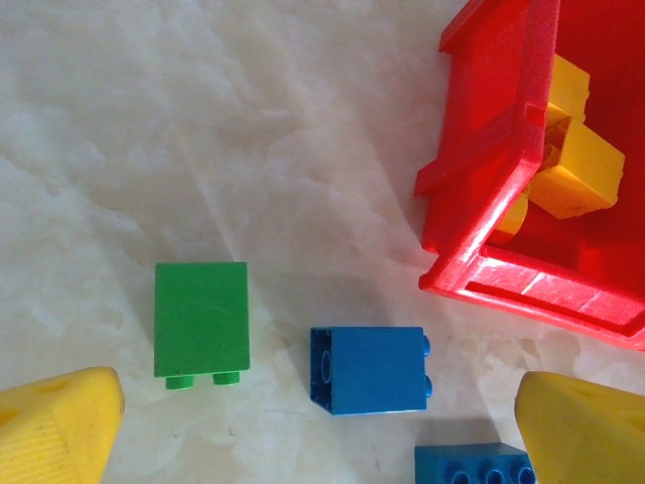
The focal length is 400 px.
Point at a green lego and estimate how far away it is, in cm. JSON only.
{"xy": [203, 319], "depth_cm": 13.6}
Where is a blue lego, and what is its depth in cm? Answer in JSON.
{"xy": [367, 369], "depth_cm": 14.8}
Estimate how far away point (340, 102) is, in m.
0.204
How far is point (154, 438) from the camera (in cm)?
15.3
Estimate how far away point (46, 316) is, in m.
0.151
